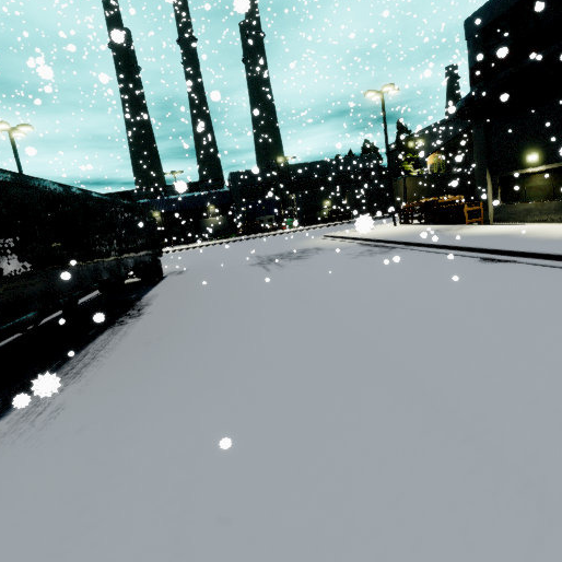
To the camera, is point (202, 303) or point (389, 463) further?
point (202, 303)

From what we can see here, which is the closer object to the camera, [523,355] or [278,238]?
[523,355]

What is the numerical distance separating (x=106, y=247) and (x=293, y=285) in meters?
6.20

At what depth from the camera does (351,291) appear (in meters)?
9.94

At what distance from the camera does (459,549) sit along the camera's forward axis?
2.41m

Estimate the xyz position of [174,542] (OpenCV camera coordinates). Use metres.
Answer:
(-0.84, 2.06, 2.80)

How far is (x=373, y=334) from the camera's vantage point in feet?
21.3

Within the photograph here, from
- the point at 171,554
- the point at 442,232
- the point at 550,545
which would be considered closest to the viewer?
the point at 550,545

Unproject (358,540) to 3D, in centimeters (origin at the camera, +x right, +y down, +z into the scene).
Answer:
(56, 189, 259)

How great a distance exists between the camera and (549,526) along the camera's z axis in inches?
97.3

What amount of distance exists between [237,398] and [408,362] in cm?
253

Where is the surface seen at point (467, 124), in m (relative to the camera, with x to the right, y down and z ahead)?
(34.13, -28.76, 63.33)

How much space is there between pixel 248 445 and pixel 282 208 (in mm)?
54080

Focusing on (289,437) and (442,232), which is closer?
(289,437)

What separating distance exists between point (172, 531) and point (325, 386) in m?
2.54

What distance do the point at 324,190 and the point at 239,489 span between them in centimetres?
4965

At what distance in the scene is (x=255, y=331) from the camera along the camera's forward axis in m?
7.70

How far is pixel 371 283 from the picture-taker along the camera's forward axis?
1049 centimetres

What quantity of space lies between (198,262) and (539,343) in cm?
2212

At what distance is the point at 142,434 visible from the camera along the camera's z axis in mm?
4377

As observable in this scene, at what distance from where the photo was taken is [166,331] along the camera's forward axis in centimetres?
878

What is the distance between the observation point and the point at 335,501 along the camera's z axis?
2.96 meters

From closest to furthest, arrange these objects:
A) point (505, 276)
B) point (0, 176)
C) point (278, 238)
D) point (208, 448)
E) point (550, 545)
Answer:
point (550, 545)
point (208, 448)
point (0, 176)
point (505, 276)
point (278, 238)
